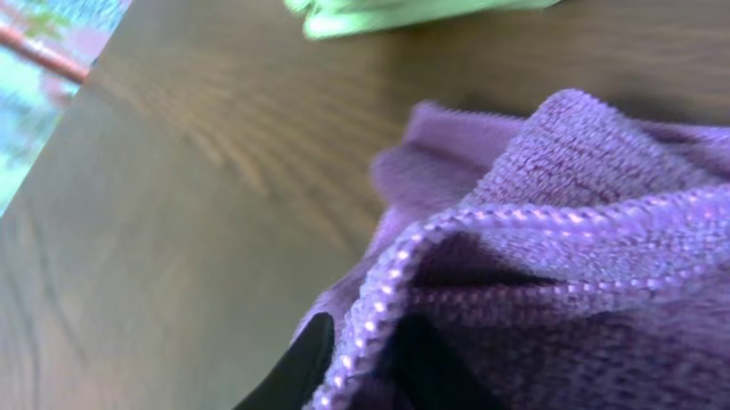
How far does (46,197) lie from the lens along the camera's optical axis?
1.530 feet

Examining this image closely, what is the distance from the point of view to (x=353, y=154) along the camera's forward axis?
199 millimetres

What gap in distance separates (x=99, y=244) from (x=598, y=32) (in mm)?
395

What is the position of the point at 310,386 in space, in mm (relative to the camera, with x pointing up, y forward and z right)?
(-31, 63, -9)

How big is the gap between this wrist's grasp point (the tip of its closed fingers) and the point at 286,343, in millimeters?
98

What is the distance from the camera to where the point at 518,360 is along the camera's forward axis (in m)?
0.094

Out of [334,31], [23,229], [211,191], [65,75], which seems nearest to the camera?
[334,31]

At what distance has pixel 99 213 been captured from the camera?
14.04 inches

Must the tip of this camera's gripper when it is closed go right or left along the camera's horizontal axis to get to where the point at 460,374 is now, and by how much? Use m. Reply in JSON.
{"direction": "right", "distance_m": 0.017}

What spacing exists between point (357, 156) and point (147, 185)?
0.725 ft

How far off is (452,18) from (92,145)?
441 millimetres

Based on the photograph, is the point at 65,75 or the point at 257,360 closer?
the point at 257,360

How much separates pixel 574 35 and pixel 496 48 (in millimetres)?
32

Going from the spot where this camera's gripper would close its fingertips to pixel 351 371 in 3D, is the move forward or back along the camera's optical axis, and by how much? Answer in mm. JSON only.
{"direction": "back", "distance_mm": 31}

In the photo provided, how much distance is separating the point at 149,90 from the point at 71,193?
0.154m

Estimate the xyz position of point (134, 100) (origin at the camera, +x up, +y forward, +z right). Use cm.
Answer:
(11.5, 41.1, -25.5)

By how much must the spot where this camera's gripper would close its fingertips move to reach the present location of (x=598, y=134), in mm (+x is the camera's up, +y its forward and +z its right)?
(54, 7, 66)

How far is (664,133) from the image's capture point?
0.377ft

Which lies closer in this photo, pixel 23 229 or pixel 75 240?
pixel 75 240

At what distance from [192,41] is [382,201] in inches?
12.42

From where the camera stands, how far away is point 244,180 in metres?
0.244

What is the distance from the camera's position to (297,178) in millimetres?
216

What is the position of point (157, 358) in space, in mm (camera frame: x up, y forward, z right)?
(-98, 231, -128)

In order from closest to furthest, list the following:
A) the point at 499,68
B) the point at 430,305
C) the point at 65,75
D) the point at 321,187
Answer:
the point at 430,305 < the point at 499,68 < the point at 321,187 < the point at 65,75

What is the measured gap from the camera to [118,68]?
485mm

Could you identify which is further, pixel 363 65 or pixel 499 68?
pixel 363 65

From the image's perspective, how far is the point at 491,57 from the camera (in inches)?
6.76
